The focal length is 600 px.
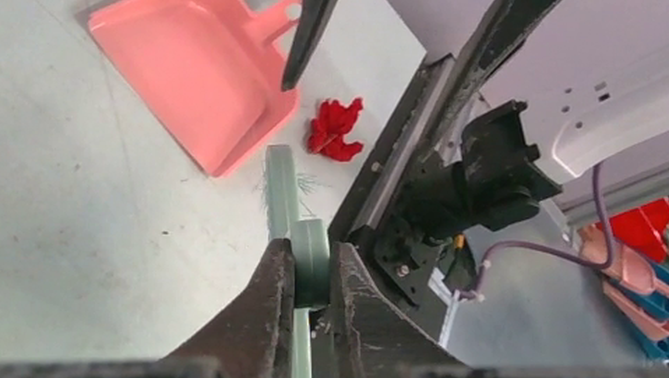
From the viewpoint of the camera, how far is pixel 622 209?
839mm

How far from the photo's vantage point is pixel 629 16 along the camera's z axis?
0.715m

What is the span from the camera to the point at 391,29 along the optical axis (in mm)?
734

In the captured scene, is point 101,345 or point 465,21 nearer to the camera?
point 101,345

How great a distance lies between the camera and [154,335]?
1.164 feet

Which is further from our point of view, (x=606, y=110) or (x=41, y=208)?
(x=606, y=110)

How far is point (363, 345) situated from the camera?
82 mm

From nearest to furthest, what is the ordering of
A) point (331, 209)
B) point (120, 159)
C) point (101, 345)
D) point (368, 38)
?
point (101, 345)
point (120, 159)
point (331, 209)
point (368, 38)

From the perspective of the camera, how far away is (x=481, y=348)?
0.589 metres

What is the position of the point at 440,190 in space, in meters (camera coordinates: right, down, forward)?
(0.098, 0.001, 0.556)

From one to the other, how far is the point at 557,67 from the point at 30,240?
67.4 centimetres

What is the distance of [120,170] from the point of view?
1.258 ft

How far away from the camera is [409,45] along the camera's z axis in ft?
2.479

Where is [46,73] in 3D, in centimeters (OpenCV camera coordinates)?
(-18.1, -7.3, 37.2)

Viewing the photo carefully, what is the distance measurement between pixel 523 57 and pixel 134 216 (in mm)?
590

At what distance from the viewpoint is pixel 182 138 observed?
42.8 centimetres

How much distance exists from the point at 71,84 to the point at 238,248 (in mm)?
156

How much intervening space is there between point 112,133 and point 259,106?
0.466 feet

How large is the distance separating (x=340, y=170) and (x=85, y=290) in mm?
267

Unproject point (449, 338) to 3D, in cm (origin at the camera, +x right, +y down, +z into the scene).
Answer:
(10.6, 13.8, 55.8)

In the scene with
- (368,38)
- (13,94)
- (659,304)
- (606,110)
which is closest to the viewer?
(13,94)

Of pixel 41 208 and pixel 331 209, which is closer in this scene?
pixel 41 208

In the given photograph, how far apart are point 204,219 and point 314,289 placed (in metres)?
0.322
